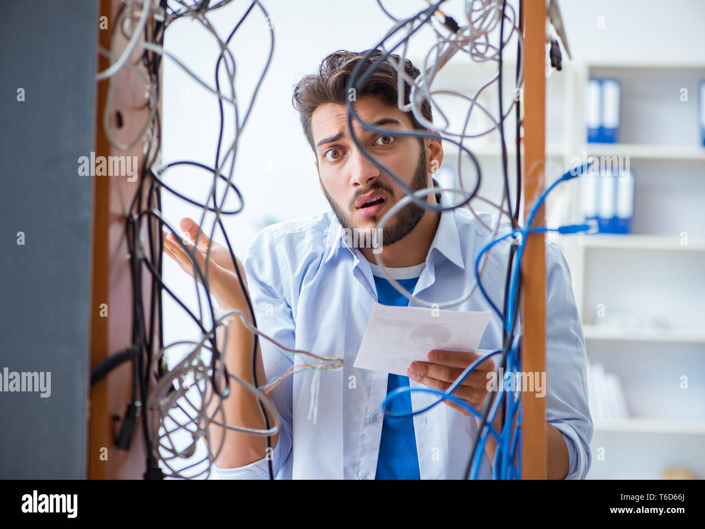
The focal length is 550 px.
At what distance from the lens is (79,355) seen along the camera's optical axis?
0.59 metres

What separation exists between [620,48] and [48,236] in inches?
118

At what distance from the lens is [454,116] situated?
2611 millimetres

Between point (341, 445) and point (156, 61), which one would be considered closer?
point (156, 61)

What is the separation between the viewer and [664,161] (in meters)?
2.65

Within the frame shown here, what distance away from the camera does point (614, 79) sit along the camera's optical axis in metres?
2.65

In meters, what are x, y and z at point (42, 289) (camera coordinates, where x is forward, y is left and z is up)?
(0.59, 0.34, -0.03)

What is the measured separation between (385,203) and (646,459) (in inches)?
87.8

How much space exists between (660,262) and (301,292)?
2.14 meters

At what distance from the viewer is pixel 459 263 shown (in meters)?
1.30

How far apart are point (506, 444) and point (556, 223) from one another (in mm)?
2204

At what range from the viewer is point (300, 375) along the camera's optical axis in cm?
116

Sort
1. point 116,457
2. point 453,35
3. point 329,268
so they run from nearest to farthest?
1. point 116,457
2. point 453,35
3. point 329,268

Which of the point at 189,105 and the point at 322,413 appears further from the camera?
the point at 189,105

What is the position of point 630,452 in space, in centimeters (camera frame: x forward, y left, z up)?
(264, -135, -91)

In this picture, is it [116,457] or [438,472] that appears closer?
[116,457]

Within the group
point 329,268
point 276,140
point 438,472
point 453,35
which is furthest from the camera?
point 276,140

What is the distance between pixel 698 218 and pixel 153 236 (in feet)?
9.03

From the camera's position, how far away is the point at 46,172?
597 millimetres

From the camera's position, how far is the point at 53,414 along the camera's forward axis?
23.1 inches

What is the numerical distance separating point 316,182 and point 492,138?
889 mm

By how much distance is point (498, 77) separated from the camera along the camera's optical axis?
726mm

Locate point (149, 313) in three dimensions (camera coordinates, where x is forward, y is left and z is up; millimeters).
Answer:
(837, 311, -75)
